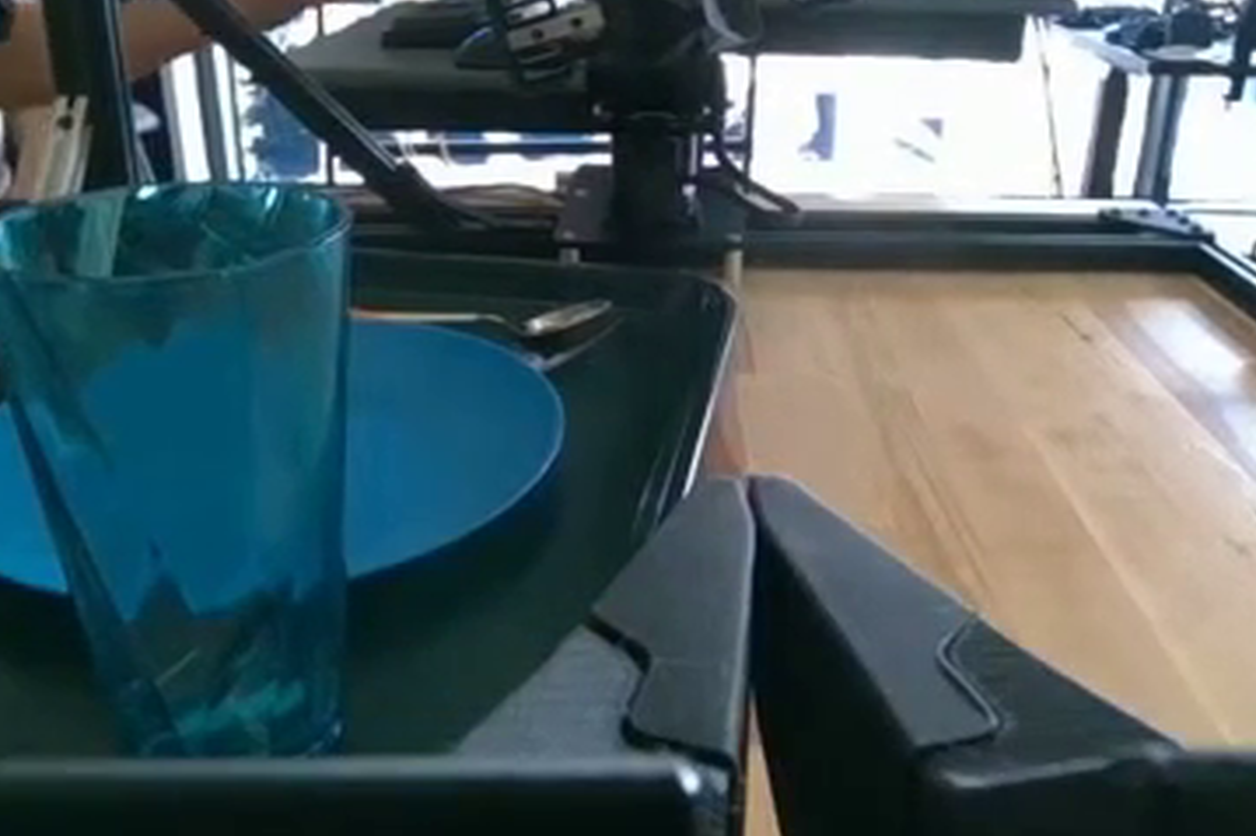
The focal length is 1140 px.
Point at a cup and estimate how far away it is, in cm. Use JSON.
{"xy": [162, 288], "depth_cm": 24.5}
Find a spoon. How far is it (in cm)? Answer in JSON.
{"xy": [568, 320], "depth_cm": 63.9}
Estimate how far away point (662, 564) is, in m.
0.084
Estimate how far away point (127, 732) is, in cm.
31.2
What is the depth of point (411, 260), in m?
0.698
